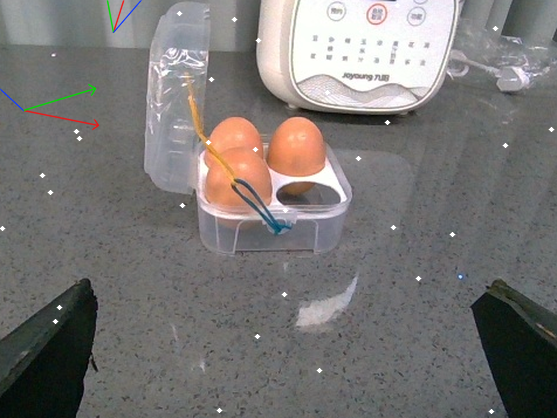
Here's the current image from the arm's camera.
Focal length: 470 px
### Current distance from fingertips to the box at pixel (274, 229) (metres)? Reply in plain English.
Distance from the fingertips to the box at pixel (274, 229): 0.175 meters.

